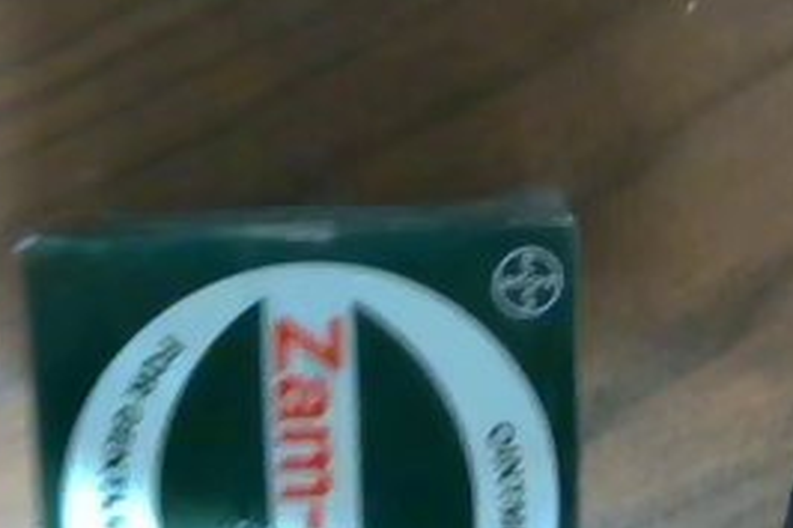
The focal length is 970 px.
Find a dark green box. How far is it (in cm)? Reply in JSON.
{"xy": [305, 362], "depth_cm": 10.9}
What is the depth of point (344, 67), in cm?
13.3
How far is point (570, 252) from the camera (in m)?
0.110
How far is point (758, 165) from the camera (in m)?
0.134
